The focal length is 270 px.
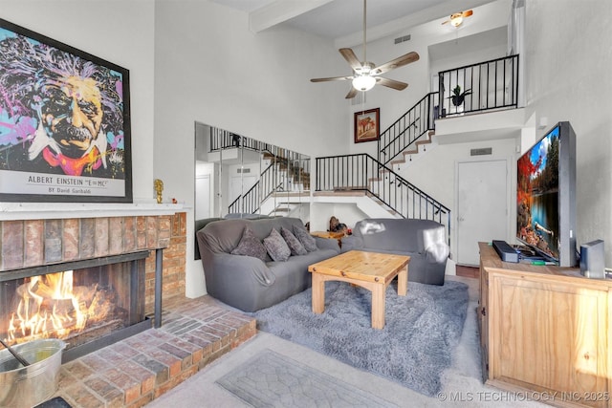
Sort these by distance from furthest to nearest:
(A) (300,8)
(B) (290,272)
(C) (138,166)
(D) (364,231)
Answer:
(D) (364,231)
(A) (300,8)
(B) (290,272)
(C) (138,166)

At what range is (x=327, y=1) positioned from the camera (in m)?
3.77

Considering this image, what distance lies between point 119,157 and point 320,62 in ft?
16.7

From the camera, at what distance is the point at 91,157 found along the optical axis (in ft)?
6.39

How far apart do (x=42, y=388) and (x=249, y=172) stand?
2.98 m

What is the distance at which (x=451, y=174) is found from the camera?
18.4 ft

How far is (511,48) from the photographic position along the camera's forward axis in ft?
17.0

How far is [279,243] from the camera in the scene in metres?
3.67

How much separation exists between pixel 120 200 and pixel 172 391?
1402mm

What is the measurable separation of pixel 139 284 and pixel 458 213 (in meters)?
5.62

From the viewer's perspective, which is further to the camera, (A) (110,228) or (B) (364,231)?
(B) (364,231)

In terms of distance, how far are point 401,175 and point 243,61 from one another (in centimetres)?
397

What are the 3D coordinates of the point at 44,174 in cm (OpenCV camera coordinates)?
(-164, -19, 172)

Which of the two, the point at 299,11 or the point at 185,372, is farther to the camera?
the point at 299,11

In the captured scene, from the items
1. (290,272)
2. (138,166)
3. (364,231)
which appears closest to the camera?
(138,166)

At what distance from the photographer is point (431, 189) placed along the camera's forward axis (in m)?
5.83

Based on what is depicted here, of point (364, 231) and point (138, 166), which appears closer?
point (138, 166)

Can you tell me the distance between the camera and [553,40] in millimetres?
2691

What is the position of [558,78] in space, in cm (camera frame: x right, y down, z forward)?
(235, -117, 255)

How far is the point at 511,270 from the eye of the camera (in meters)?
1.68

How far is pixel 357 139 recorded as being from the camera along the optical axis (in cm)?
721

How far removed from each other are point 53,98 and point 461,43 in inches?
285

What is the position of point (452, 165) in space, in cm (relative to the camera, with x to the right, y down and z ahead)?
(300, -78, 561)
